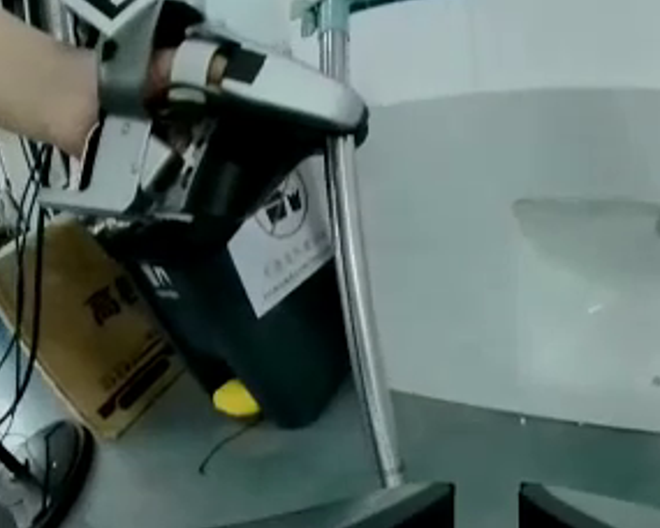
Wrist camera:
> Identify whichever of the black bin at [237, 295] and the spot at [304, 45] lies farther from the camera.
The spot at [304, 45]
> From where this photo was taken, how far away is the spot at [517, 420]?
50.1 centimeters
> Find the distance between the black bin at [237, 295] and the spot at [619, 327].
54.7 centimeters
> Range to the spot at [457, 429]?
54.0 centimeters
